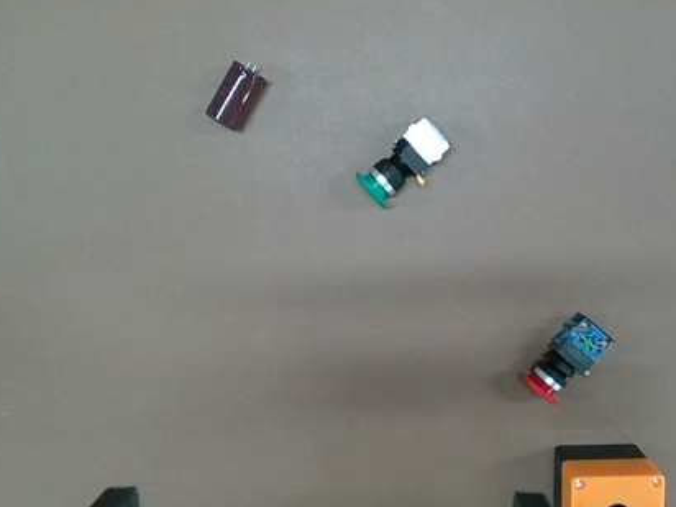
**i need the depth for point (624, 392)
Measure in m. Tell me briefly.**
Somewhere near 0.559 metres.

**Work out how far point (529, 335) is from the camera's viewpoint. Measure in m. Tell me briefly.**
0.561 metres.

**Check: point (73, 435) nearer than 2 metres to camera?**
yes

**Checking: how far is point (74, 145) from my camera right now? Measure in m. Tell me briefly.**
0.582 metres from the camera.

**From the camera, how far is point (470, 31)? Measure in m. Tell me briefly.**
0.533 metres.

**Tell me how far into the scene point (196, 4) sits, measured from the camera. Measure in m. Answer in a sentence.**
The camera is 0.554 metres from point (196, 4).

